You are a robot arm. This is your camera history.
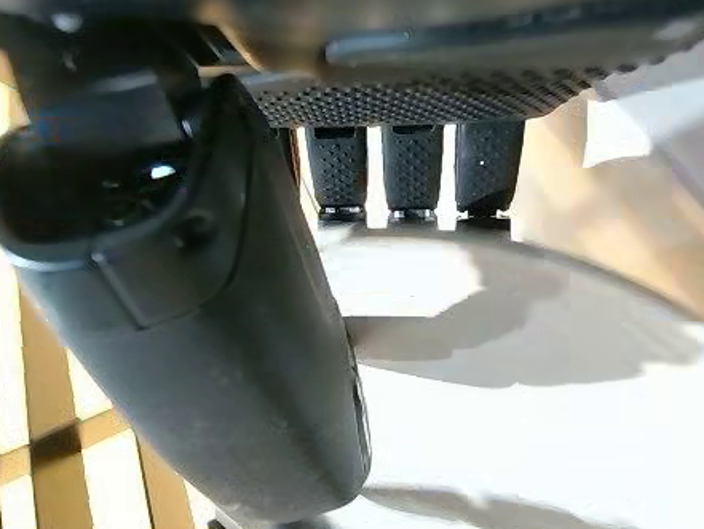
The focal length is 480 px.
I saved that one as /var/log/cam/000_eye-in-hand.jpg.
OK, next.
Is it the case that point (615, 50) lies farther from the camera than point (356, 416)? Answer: no
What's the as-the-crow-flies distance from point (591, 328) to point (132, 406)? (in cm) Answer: approx. 9.5 cm
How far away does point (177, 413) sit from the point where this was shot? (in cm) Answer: approx. 6.3 cm
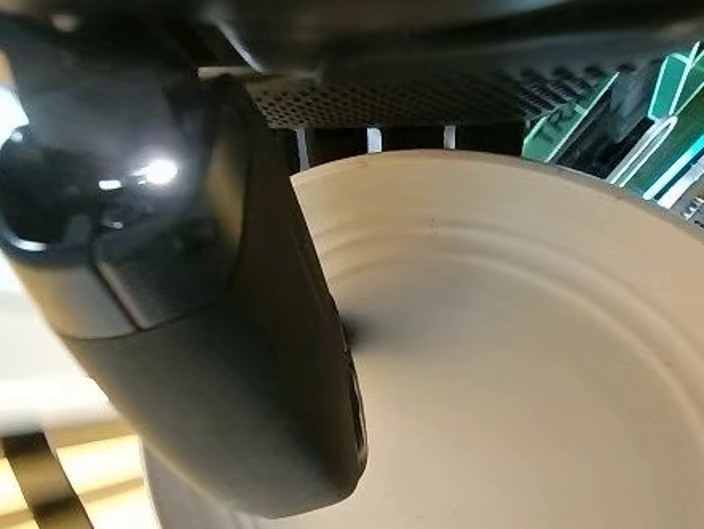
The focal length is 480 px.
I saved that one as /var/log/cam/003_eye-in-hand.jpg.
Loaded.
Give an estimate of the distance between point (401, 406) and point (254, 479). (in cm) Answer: approx. 4.9 cm
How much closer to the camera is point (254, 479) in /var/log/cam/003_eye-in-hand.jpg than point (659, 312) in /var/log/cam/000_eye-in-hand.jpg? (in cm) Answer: 2.4 cm
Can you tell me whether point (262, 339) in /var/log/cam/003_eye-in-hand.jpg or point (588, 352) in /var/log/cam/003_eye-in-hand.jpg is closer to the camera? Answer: point (262, 339) in /var/log/cam/003_eye-in-hand.jpg
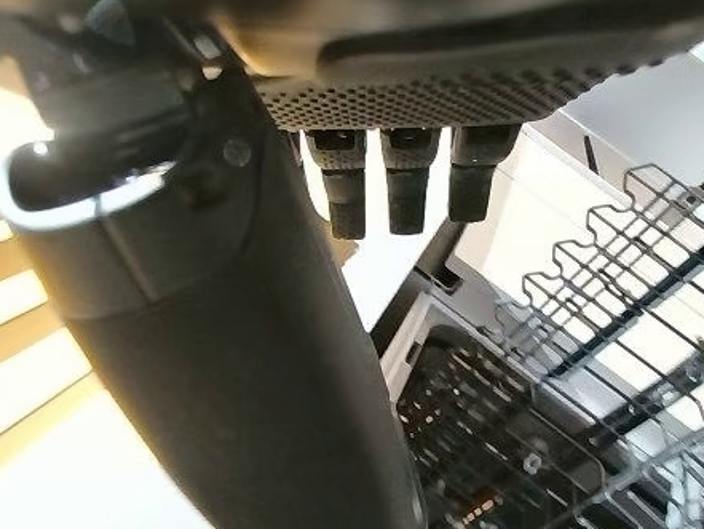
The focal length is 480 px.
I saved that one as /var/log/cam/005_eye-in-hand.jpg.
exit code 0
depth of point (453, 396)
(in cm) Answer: approx. 49.6 cm
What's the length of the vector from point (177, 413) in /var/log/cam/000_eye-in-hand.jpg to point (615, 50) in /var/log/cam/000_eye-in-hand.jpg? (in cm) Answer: approx. 6.9 cm
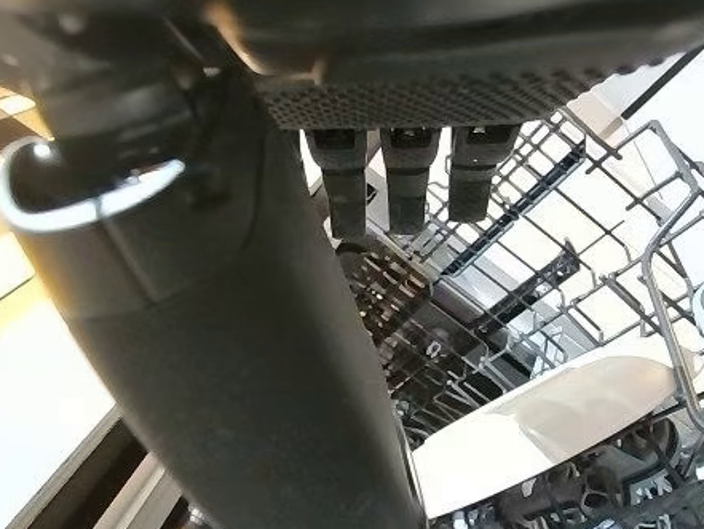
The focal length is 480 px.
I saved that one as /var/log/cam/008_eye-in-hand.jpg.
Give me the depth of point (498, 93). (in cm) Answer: approx. 6.8 cm
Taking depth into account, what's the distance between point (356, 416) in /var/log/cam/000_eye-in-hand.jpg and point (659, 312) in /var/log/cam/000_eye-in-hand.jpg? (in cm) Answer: approx. 6.8 cm
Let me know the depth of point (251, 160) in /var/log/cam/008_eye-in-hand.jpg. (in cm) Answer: approx. 5.4 cm
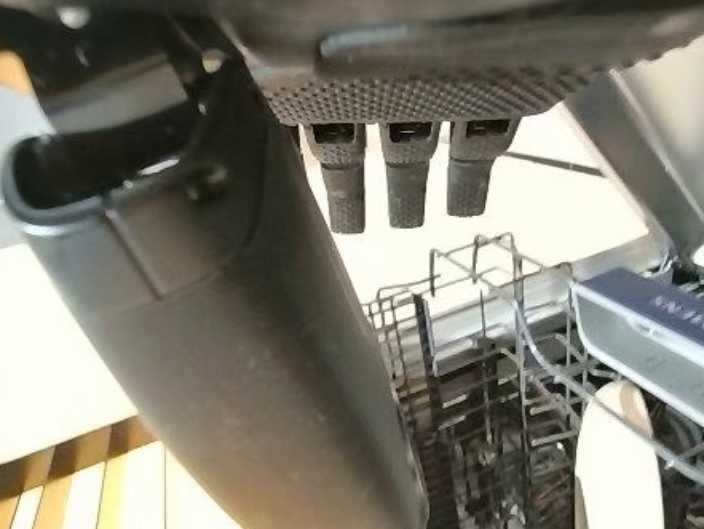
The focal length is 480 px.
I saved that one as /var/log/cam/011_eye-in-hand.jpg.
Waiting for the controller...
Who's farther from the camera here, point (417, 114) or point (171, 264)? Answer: point (417, 114)
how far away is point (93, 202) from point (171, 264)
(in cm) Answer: approx. 0.9 cm
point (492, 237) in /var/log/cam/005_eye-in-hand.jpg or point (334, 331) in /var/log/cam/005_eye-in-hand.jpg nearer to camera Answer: point (334, 331) in /var/log/cam/005_eye-in-hand.jpg
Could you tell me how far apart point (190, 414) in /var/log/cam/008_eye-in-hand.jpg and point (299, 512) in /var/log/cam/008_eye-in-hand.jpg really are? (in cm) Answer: approx. 3.1 cm
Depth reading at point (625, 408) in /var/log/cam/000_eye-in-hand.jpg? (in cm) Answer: approx. 12.0 cm
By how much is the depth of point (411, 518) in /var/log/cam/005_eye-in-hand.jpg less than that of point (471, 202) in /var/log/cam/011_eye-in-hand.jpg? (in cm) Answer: 7.0 cm
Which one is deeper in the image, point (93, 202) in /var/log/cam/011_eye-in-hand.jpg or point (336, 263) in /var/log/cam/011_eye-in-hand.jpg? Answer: point (336, 263) in /var/log/cam/011_eye-in-hand.jpg
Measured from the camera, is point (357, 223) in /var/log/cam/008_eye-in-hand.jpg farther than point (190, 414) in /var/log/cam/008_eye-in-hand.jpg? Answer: yes
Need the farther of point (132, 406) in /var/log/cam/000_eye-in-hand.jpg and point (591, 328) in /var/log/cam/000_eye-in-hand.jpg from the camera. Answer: point (591, 328) in /var/log/cam/000_eye-in-hand.jpg
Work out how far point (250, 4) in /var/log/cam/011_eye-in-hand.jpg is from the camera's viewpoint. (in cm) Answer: approx. 4.8 cm
